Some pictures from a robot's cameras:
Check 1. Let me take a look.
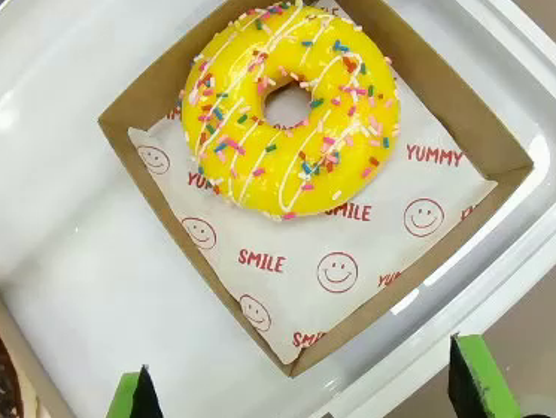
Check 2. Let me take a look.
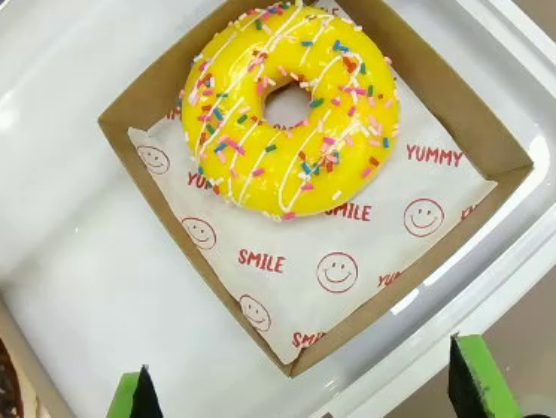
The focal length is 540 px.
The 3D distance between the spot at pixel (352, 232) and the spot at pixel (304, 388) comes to 2.8 inches.
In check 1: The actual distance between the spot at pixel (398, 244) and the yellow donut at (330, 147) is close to 2.3 inches.
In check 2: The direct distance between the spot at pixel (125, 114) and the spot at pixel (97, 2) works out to 3.4 inches.
